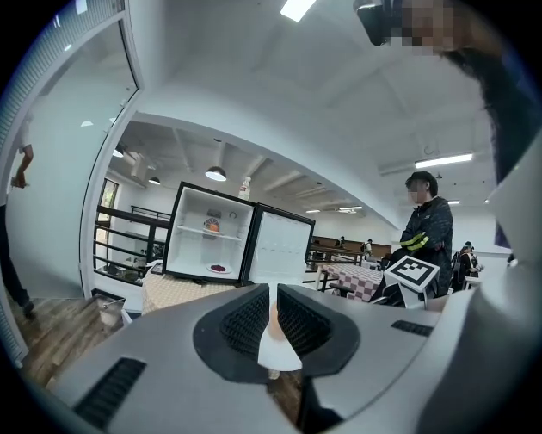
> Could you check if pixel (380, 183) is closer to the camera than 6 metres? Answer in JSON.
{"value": true}
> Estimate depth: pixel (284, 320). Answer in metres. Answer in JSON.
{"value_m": 0.09}
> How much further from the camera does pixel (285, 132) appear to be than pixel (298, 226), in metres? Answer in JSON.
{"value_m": 1.02}
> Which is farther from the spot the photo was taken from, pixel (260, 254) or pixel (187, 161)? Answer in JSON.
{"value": "pixel (187, 161)"}
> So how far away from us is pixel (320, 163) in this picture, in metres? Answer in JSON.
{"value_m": 2.11}
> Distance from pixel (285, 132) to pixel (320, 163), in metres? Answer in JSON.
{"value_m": 0.80}
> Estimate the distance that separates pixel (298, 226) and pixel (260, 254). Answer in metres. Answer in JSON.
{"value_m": 0.30}
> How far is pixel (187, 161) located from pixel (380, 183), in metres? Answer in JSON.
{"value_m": 6.75}
